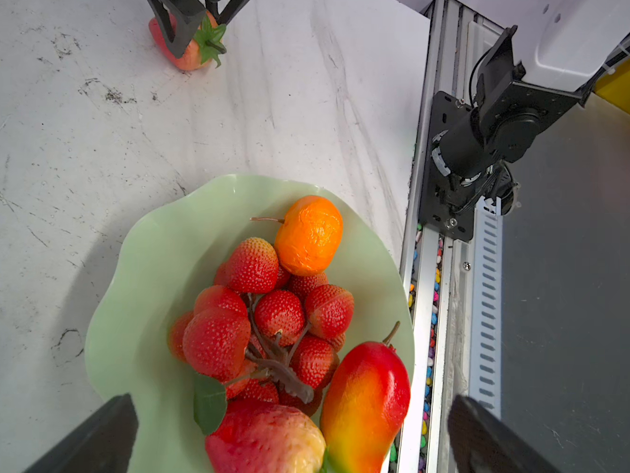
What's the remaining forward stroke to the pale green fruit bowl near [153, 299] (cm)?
12.6cm more.
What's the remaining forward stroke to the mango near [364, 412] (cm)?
6.9cm more.
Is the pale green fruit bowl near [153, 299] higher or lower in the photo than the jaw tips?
In the photo, the pale green fruit bowl near [153, 299] appears higher than the jaw tips.
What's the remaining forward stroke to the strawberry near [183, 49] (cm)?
27.0cm more.
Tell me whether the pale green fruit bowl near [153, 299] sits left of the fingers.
Yes
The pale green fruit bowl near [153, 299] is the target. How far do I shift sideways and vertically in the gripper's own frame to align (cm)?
The gripper should go 10.0cm to the left and 5.3cm down.
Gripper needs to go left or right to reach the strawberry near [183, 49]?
My answer: left.
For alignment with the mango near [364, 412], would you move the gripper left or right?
My answer: right.
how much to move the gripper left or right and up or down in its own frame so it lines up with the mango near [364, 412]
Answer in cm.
The sideways and vertical offset from the gripper's axis to the mango near [364, 412] is 4.4cm to the right and 9.3cm down.
